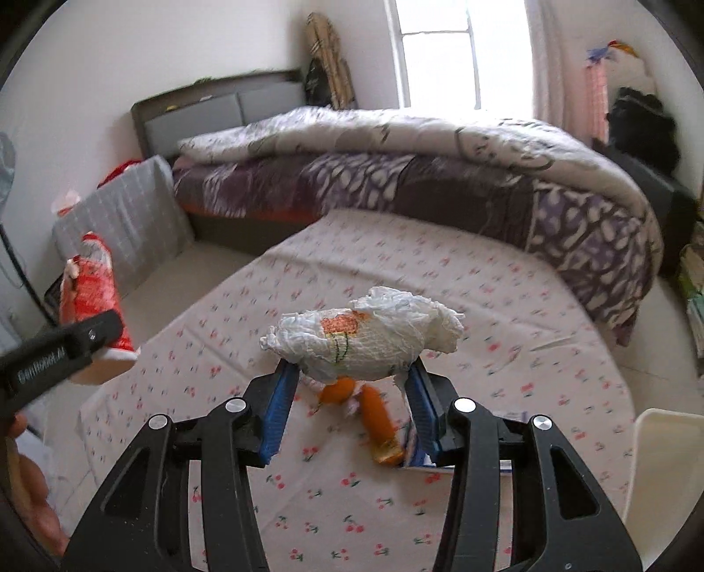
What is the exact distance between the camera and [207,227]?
109.6 cm

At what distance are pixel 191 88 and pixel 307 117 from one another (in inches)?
33.03

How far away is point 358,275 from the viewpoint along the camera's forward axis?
1.209 ft

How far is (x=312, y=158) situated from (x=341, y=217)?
25.7cm

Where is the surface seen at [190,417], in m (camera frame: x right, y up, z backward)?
(-0.177, -0.141, -0.234)

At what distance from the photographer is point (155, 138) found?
1.06 metres

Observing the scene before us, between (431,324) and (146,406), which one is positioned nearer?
(431,324)

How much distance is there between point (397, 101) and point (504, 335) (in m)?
2.57

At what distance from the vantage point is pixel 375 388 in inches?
9.74

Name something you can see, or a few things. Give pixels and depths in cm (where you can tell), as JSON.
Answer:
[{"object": "bed", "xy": [396, 176], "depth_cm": 49.6}, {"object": "crumpled white paper towel", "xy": [365, 339], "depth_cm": 9.8}, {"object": "red carton", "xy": [90, 299]}]

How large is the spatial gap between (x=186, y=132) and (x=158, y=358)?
1.56 m

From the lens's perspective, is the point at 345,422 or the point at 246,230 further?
the point at 246,230

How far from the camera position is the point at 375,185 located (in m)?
0.52

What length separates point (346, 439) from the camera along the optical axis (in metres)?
0.21

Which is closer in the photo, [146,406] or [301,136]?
[146,406]

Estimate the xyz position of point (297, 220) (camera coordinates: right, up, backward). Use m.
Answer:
(-0.144, 0.178, -0.689)

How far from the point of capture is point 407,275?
35.4 centimetres

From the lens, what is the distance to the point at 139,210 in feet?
3.00
